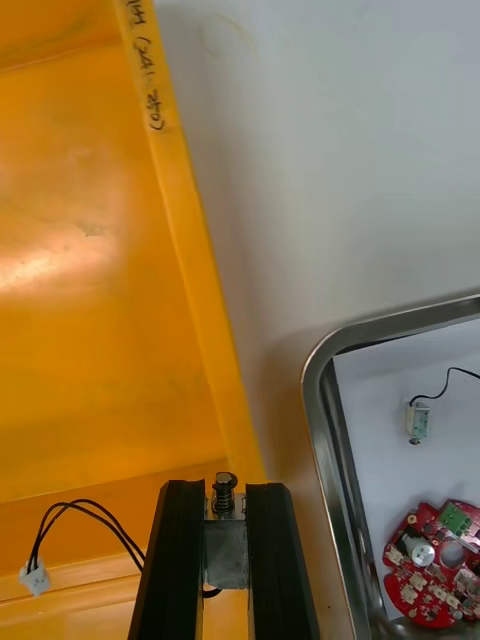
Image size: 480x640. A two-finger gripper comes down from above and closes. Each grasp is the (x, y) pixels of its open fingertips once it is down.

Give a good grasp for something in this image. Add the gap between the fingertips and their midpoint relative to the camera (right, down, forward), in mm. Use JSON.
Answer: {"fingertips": [[387, 414], [437, 422]], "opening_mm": 35, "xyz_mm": [122, 72, 261]}

